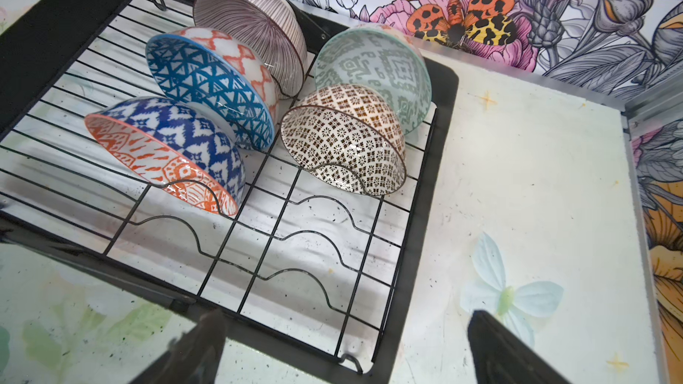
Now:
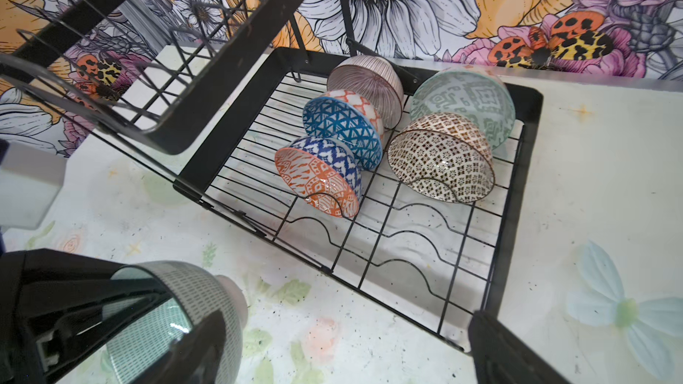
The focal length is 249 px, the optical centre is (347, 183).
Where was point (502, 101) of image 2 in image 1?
[419, 79]
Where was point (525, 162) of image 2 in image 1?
[436, 151]
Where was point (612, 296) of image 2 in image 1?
[497, 286]
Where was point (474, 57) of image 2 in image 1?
[393, 21]
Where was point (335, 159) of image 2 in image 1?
[190, 140]
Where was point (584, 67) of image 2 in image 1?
[490, 53]
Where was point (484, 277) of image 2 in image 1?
[388, 282]
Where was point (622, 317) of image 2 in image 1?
[502, 305]
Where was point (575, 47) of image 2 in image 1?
[486, 30]
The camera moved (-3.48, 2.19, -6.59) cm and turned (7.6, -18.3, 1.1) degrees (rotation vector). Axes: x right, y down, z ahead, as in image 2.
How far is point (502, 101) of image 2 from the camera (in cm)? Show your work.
Match in image 1: (419, 79)
Lens distortion: small
With the camera's turn undone = (419, 79) rotated by (-7.6, 18.3, -1.1) degrees = (509, 101)
Parallax in x = 509 − 502 = 7 px, too small to triangulate
Estimated depth ≈ 29.0 cm
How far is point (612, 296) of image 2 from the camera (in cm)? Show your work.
Match in image 1: (497, 286)
Lens distortion: small, but non-square pixels can throw off triangulation
Estimated depth ≈ 25.3 cm
